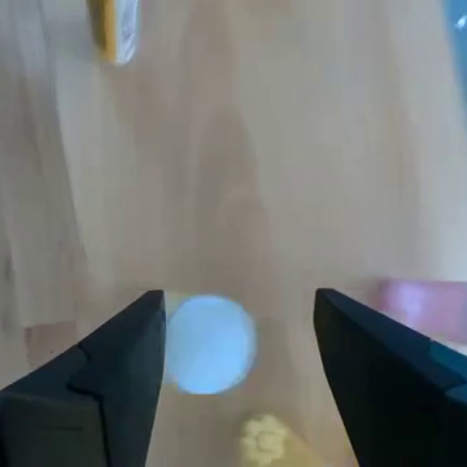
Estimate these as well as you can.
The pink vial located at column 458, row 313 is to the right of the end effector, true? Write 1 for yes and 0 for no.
1
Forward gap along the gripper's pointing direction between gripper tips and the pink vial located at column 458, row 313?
2.8 cm
